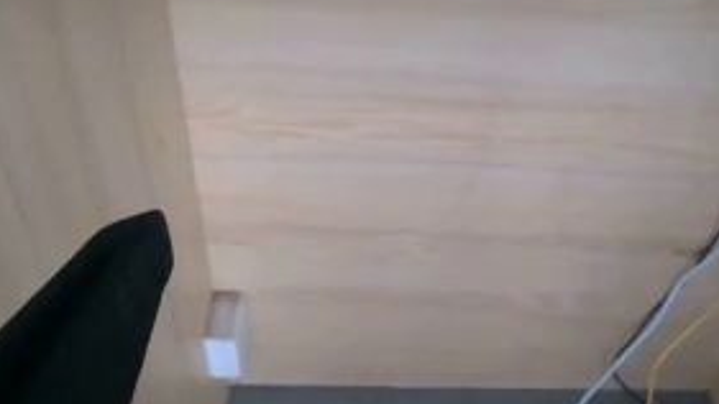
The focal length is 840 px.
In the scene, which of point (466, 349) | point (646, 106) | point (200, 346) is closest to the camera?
point (646, 106)

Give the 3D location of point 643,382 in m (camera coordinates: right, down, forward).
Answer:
(0.448, 0.286, 1.290)

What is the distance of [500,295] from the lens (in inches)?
46.15

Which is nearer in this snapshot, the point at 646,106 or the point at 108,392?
the point at 108,392

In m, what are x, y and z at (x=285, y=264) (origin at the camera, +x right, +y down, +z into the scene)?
(-0.094, 0.086, 1.135)

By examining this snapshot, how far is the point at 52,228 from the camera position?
1.799ft

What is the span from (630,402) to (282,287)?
0.57m

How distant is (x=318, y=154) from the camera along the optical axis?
39.96 inches

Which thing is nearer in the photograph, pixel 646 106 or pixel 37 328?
pixel 37 328

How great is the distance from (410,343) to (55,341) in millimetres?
1170

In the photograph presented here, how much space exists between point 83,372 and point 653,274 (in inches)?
44.96

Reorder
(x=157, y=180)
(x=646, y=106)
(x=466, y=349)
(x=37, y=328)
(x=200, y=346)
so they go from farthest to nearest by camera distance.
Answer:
(x=466, y=349), (x=200, y=346), (x=646, y=106), (x=157, y=180), (x=37, y=328)

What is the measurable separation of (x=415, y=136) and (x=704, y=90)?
33.2cm

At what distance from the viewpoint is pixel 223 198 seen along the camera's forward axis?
3.475 feet

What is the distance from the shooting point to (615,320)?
1.21m

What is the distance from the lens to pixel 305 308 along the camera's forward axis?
119.4 cm

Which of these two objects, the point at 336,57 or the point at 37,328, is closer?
the point at 37,328

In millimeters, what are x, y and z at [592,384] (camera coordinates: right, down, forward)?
(370, 291, 1304)

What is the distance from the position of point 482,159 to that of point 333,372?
453 millimetres

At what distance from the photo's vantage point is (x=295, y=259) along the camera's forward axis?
3.712ft

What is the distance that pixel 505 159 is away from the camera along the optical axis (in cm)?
101.5

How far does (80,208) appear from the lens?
0.60 metres

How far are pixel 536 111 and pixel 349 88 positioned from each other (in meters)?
0.21
